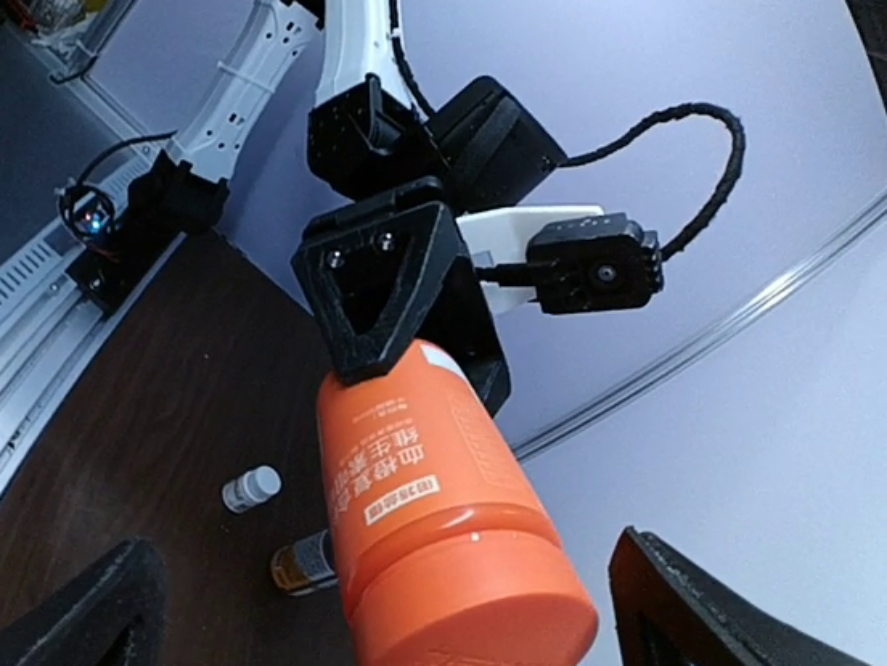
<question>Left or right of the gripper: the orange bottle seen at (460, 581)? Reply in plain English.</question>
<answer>In this image, the orange bottle seen at (460, 581) sits on the gripper's right.</answer>
